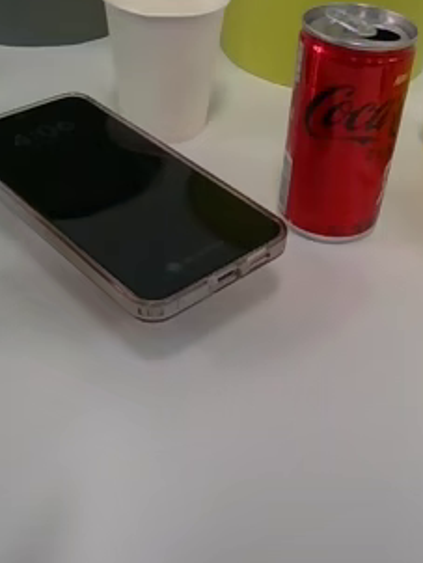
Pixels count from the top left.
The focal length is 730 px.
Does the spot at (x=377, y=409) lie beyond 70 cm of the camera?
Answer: no
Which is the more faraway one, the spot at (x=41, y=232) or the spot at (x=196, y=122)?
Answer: spot at (x=196, y=122)
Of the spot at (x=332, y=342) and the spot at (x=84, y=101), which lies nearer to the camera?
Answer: spot at (x=332, y=342)
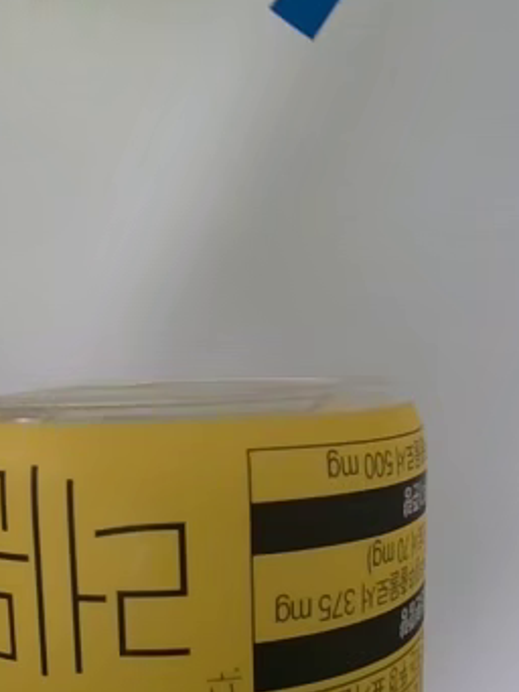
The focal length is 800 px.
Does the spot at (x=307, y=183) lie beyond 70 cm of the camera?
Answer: no
